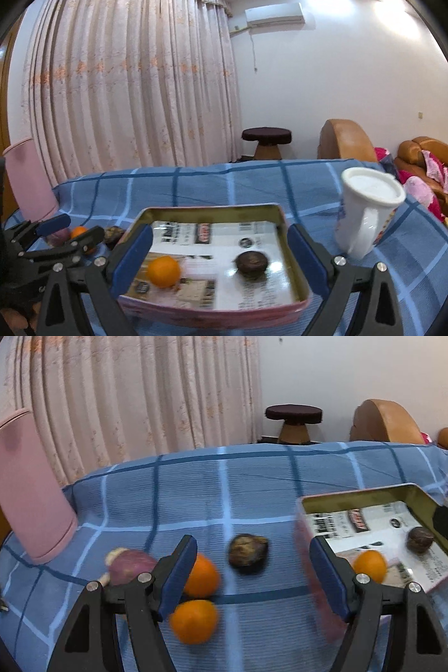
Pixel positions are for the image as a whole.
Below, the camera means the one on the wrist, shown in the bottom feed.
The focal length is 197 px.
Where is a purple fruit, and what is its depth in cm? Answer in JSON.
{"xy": [132, 567], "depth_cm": 11.6}
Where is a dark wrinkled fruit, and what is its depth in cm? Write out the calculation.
Pixel: (248, 553)
Edges: (227, 550), (266, 558)
Apparent size = sqrt((266 - 227)**2 + (558 - 550)**2) = 40 px
Actual size ~ 3.8 cm
Depth = focal length * actual size / apparent size = 197 * 3.8 / 40 = 18.7 cm
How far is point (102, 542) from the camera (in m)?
0.211
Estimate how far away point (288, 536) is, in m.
0.223
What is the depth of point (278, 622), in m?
0.134
